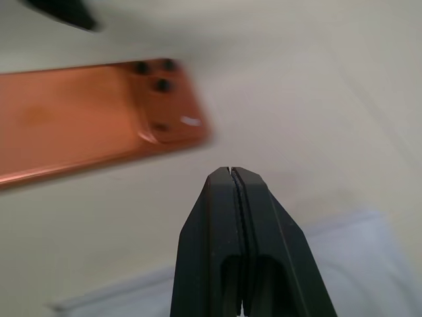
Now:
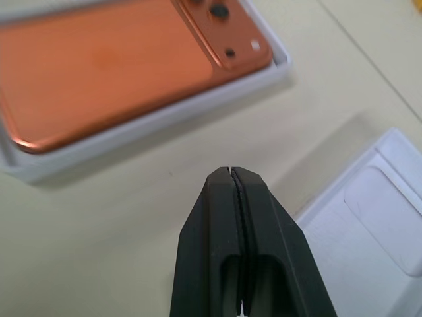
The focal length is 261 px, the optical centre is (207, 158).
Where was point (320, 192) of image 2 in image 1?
out of view
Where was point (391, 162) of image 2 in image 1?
out of view
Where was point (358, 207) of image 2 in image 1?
out of view
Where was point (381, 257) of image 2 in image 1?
out of view
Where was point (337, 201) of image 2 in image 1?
out of view
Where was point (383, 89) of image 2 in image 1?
out of view
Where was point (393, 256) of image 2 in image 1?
out of view
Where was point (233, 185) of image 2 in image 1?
on the gripper
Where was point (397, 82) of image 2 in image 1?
out of view
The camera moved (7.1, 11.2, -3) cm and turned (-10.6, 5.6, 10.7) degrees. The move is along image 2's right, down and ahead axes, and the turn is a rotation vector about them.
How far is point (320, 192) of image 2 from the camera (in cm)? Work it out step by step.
In image 1: out of view, so can't triangulate
Estimated depth ≈ 17.1 cm
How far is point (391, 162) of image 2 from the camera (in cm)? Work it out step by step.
In image 1: out of view, so can't triangulate
Estimated depth ≈ 19.2 cm
